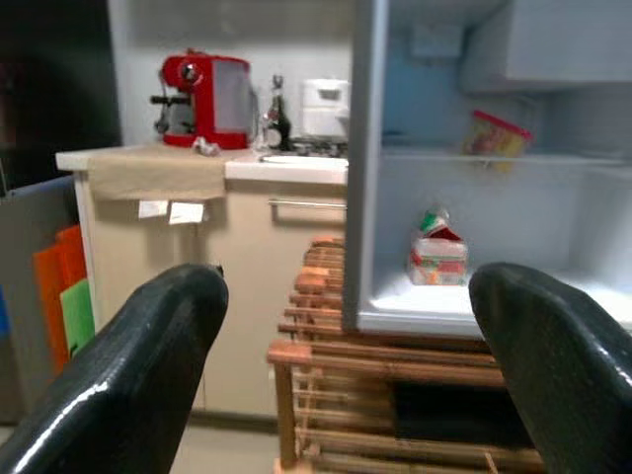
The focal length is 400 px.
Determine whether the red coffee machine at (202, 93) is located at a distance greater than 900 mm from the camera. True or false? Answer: true
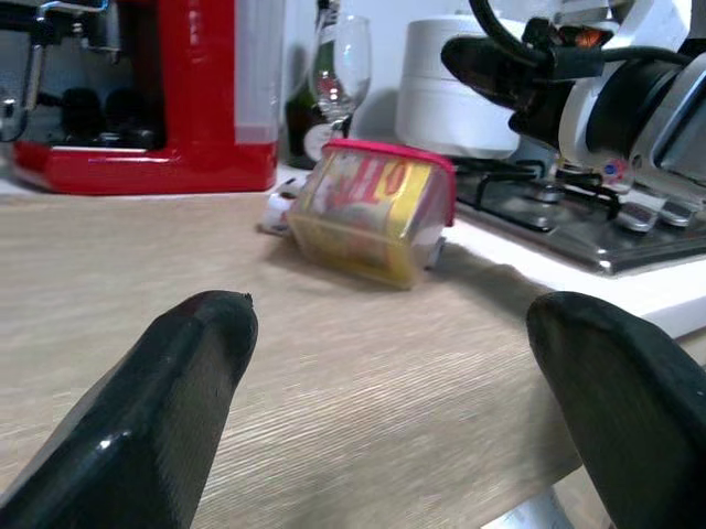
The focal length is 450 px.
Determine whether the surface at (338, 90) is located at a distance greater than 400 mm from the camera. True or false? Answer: true
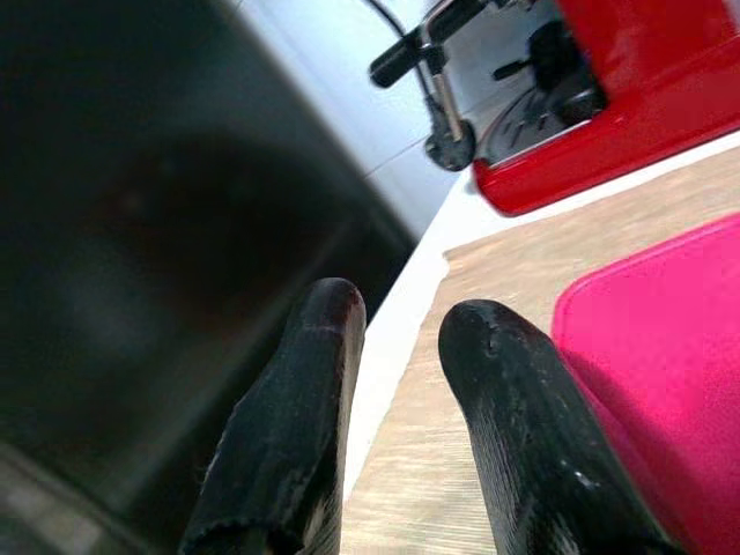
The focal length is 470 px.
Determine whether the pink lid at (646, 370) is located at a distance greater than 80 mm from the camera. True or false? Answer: true
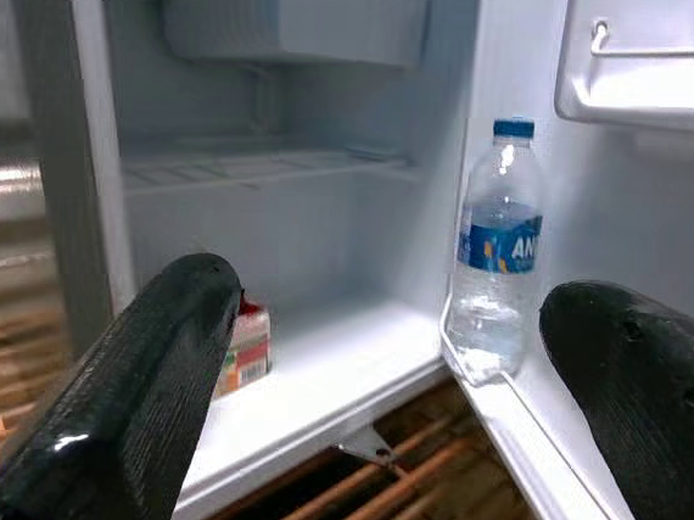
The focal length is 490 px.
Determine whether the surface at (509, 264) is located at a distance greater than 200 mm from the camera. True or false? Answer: true
